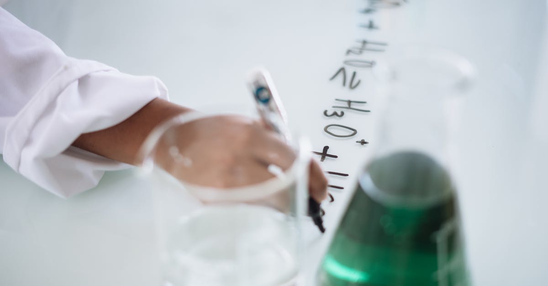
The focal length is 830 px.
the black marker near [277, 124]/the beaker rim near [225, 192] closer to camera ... beaker rim
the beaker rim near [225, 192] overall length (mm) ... 89
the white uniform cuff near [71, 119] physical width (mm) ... 124
